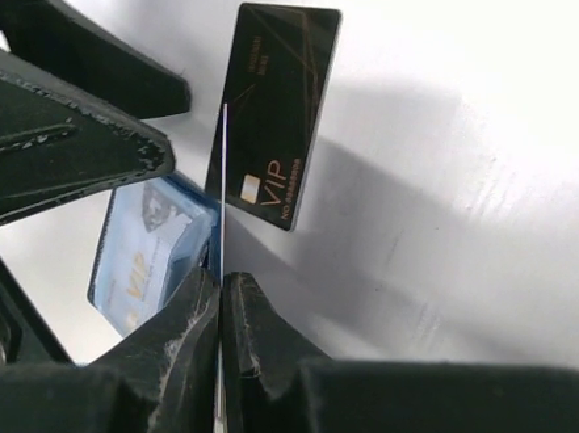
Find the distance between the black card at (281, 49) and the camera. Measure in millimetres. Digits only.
200
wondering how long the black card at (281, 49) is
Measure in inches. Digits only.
3.3
